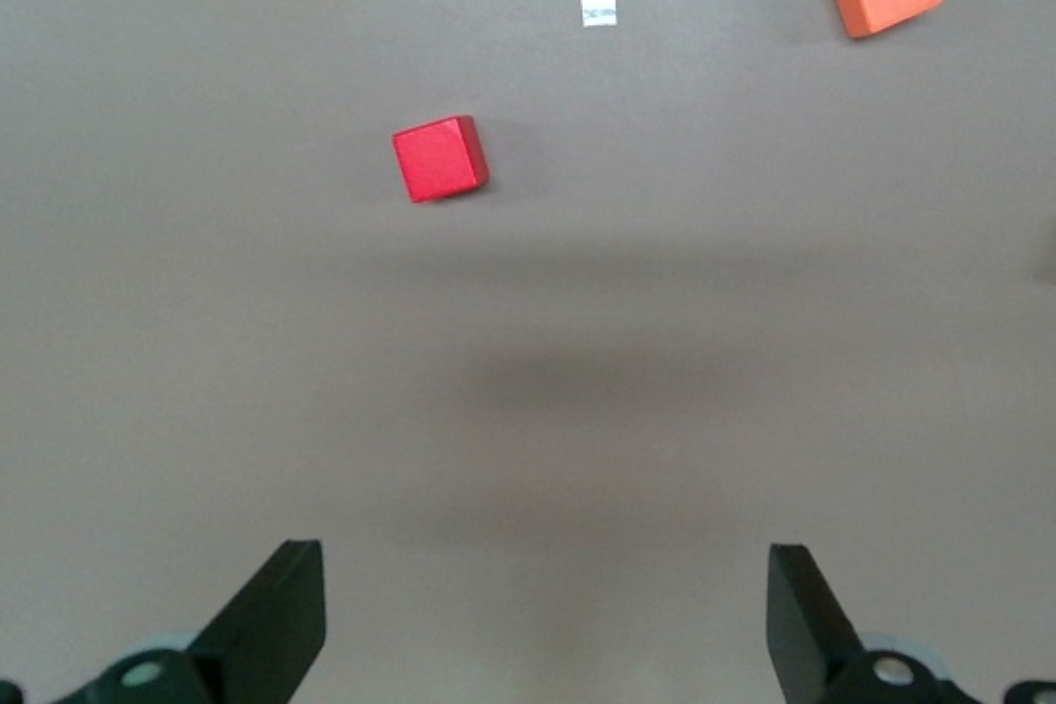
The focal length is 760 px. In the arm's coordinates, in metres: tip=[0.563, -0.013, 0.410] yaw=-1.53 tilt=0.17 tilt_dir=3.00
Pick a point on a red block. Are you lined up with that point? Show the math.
Red block: at (441, 158)
Going straight down, the gripper lands at: (599, 220)
Offset right in the picture ~ -0.107 m
Offset up in the picture ~ 0.051 m
Picture right, in the arm's axes = (cos(yaw), sin(yaw)) = (cos(-1.53), sin(-1.53)) = (0.041, -0.999)
Picture up, in the arm's axes = (-sin(yaw), cos(yaw)) = (0.999, 0.041)
Move = offset right * picture right + offset up * picture up = -0.107 * (0.041, -0.999) + 0.051 * (0.999, 0.041) = (0.047, 0.109) m
New position = tip + move = (0.563, -0.013) + (0.047, 0.109) = (0.610, 0.096) m
Distance to move = sqrt(0.047**2 + 0.109**2) = 0.119 m
Lined up (within 0.02 m)? 0.119 >= 0.02, so no
